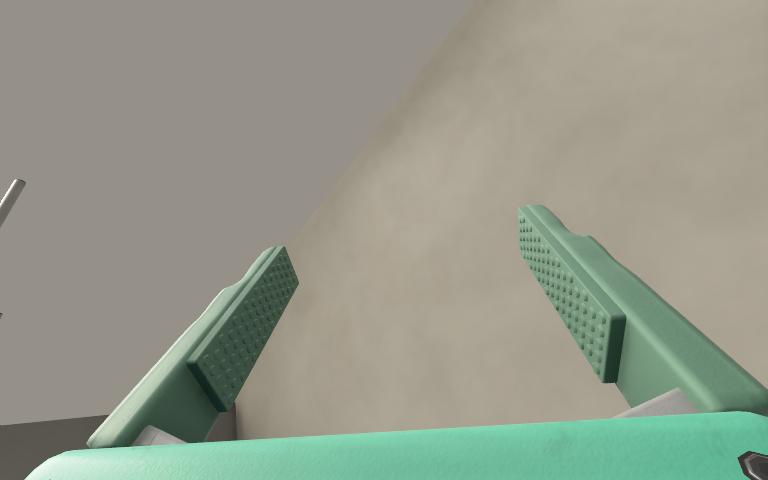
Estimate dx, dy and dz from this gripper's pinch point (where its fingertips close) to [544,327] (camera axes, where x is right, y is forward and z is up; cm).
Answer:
(20.9, 28.2, -11.4)

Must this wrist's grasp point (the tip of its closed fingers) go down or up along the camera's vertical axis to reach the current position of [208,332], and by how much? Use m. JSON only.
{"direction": "down", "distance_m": 0.025}

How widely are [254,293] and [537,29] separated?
2.144 ft

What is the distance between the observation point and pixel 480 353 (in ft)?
1.59

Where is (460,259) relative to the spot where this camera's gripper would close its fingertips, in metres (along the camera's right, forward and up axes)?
(0.125, 0.403, -0.030)

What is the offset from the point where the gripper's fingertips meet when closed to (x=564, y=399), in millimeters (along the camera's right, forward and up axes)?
(216, 247, -193)

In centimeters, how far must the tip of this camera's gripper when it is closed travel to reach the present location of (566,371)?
37.2

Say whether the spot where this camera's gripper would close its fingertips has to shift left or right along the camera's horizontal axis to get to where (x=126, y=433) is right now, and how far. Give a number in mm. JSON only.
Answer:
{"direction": "left", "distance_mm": 64}

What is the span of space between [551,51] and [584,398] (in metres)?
0.52

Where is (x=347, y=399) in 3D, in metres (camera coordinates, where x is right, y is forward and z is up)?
(-0.076, 0.667, -0.334)

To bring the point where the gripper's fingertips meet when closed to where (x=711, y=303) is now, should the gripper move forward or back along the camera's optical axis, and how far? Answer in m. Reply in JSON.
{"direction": "forward", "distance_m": 0.177}

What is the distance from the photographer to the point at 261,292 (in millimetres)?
125

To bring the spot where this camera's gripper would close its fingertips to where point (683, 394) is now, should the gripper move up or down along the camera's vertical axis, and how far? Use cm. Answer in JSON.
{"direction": "down", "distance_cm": 2.3}

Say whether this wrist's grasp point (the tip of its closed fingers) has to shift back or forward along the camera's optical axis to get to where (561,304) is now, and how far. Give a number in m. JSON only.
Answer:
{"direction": "back", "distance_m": 0.046}

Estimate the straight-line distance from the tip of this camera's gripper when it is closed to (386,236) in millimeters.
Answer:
554

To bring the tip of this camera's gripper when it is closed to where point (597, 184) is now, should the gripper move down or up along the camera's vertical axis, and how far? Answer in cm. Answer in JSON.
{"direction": "up", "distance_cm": 7.8}

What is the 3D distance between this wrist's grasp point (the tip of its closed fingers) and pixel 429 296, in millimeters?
449

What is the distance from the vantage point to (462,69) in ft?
2.15

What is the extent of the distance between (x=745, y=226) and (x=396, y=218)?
502 mm

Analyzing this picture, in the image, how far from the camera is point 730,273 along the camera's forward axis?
31.8cm
